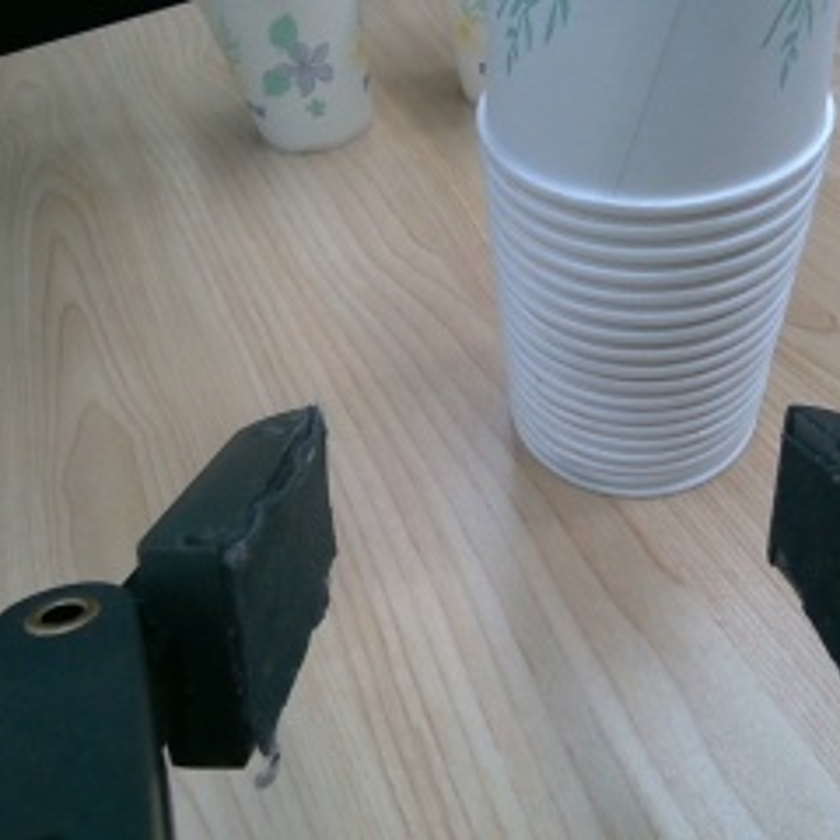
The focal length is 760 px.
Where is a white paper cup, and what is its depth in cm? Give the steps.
Location: (288, 40)
Endpoints: (239, 75), (369, 75)
Apparent size = 369 - 239 = 130 px
Real size ≈ 5.3 cm
Depth = focal length · real size / apparent size = 760 · 5.3 / 130 = 31.0 cm
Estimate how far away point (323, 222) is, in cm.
30.4
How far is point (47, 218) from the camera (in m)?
0.324
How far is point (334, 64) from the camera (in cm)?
31.1
